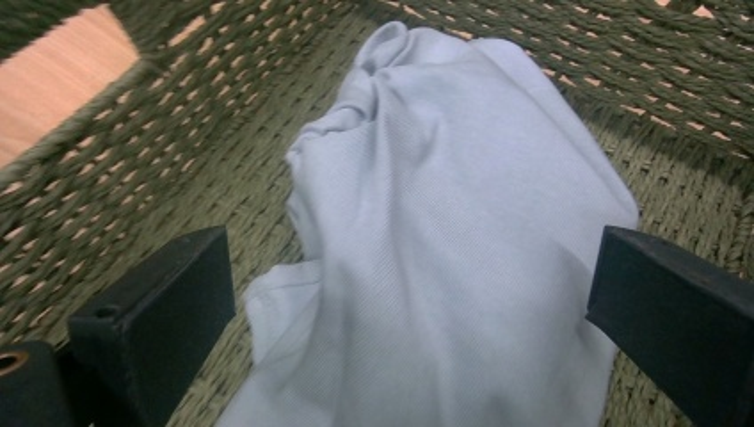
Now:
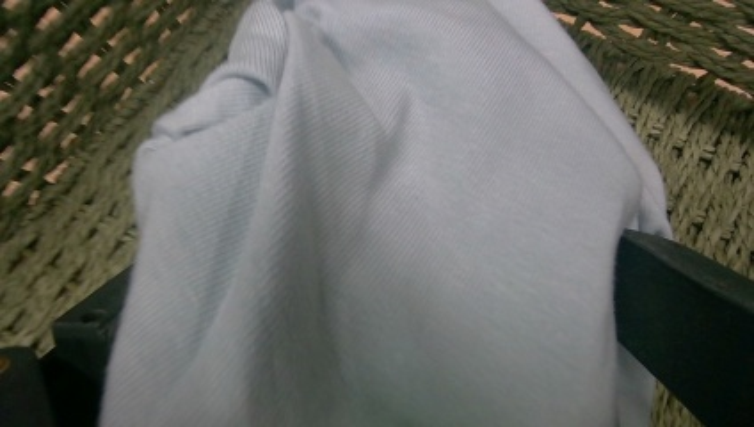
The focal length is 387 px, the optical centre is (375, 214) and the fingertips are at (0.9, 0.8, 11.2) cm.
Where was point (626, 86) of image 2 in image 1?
[591, 119]
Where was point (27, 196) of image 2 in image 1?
[169, 180]
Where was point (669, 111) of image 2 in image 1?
[620, 136]
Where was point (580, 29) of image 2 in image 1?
[558, 79]
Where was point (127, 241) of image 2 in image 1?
[238, 212]
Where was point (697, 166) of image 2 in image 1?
[639, 173]
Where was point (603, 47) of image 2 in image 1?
[575, 92]
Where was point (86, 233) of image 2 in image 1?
[209, 207]
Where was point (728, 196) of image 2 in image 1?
[659, 194]
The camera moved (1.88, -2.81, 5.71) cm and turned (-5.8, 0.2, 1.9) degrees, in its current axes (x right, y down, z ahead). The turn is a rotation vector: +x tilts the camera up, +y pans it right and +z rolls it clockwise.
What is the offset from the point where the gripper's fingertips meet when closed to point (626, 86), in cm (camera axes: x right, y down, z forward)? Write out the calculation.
In image 1: (591, 119)
Lens distortion: small
Corrected for the turn = (591, 119) rotated by (5.8, -0.2, -1.9) degrees = (592, 69)
Shift in x = 592 - 626 = -34 px
Pixels from centre = 592 - 375 = 217 px
Depth = (focal length * move right - pixels from centre * move ahead) / shift = (387 * 1.88 - 217 * 5.71) / (-34) = (727.56 - 1239.07) / (-34) = -511.51 / (-34) = 15.0 cm
Right of the camera = (x - centre x) * depth / focal length = (626 - 375) * 15.0 / 387 = 9.7 cm
Down from the camera = (y - centre y) * depth / focal length = (86 - 214) * 15.0 / 387 = -5.0 cm
From the fingertips = (right, down, depth) - fingertips = (9.7, -5.0, 15.0) - (0.9, 0.8, 11.2) = (8.8, -5.8, 3.8) cm
If I closed now, would that point be between the fingertips? no
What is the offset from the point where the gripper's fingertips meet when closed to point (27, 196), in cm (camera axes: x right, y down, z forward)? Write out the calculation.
In image 1: (169, 180)
Lens distortion: small
Corrected for the turn = (169, 180) rotated by (5.8, -0.2, -1.9) degrees = (163, 147)
Shift in x = 163 - 27 = 136 px
Pixels from centre = 163 - 375 = -212 px
Depth = (focal length * move right - pixels from centre * move ahead) / shift = (387 * 1.88 - (-212) * 5.71) / 136 = (727.56 - (-1210.52)) / 136 = 1938.08 / 136 = 14.3 cm
Right of the camera = (x - centre x) * depth / focal length = (27 - 375) * 14.3 / 387 = -12.9 cm
Down from the camera = (y - centre y) * depth / focal length = (196 - 214) * 14.3 / 387 = -0.7 cm
From the fingertips = (right, down, depth) - fingertips = (-12.9, -0.7, 14.3) - (0.9, 0.8, 11.2) = (-13.8, -1.5, 3.1) cm
If I closed now, would that point be between the fingertips? no
